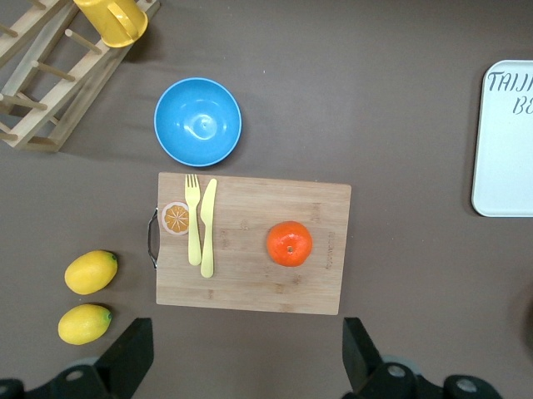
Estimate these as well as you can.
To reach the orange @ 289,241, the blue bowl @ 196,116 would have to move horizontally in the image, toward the right.
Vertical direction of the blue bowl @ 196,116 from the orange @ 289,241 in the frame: up
